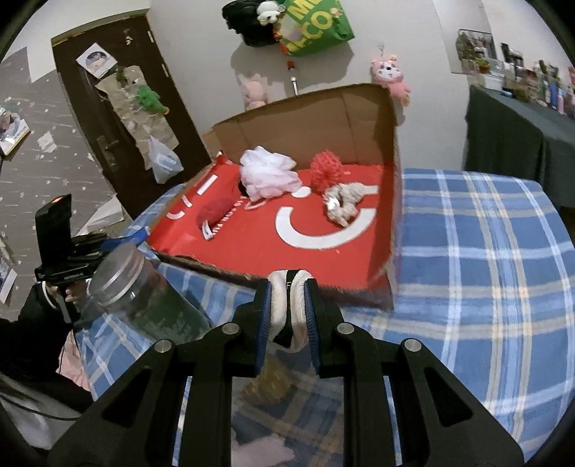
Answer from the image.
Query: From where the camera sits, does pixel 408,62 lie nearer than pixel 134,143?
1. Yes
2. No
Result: 1
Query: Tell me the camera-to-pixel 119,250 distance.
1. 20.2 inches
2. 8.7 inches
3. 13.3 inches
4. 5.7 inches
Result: 4
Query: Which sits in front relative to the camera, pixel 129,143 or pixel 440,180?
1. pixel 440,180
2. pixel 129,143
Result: 1
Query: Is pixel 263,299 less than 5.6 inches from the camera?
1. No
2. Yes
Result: 2
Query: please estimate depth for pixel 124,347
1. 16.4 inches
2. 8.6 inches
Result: 2
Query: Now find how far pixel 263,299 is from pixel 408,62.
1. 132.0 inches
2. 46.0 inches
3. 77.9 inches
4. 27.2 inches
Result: 2
